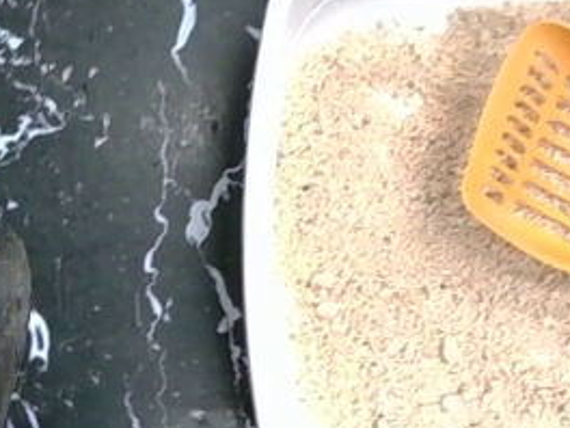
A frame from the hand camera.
Question: how far away is point (467,37) from the camera in this shot
Use millimeters. Roughly is fine. Just the number.
Answer: 459

Question: Report the point-to-point distance between point (74,234) and point (102,295). Use millimeters. Roughly is fine. Just the number.
Answer: 30

Question: Can you tell how far point (102,295) is from the camera? Use millimeters. Roughly is fine. Just the number.
Answer: 434

Question: What's the camera's distance to point (74,234)? Use millimeters. Roughly is fine. Just the number.
Answer: 433

Question: Which of point (374,273) or point (260,316) is the shorter distance from the camera?
Answer: point (260,316)

Question: Where along the depth axis is point (286,247), counting from the camera? Use millimeters. Roughly is fine. Just the number.
Answer: 439

